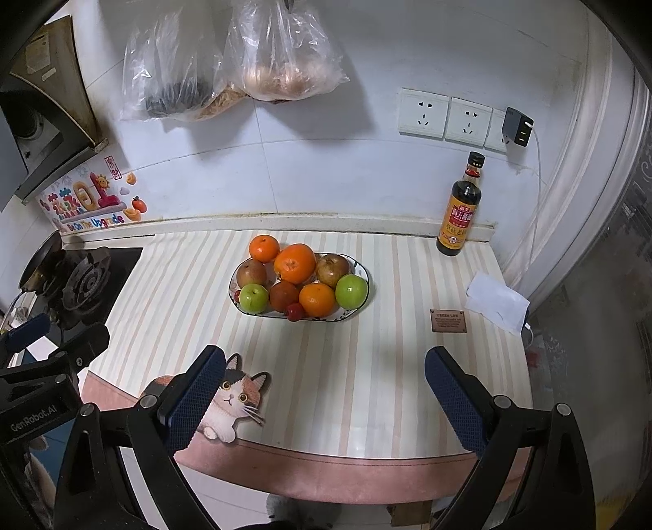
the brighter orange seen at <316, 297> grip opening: 62 millimetres
